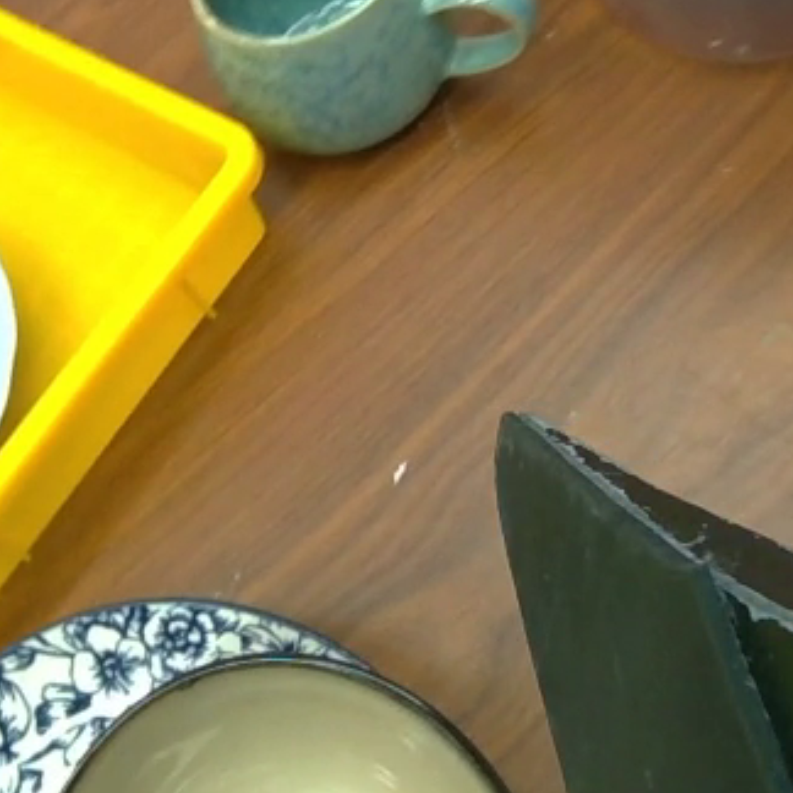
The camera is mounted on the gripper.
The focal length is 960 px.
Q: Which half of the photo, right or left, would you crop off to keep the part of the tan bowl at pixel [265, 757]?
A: right
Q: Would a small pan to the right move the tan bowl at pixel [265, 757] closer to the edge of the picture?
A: yes
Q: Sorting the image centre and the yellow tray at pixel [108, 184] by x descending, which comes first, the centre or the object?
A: the centre
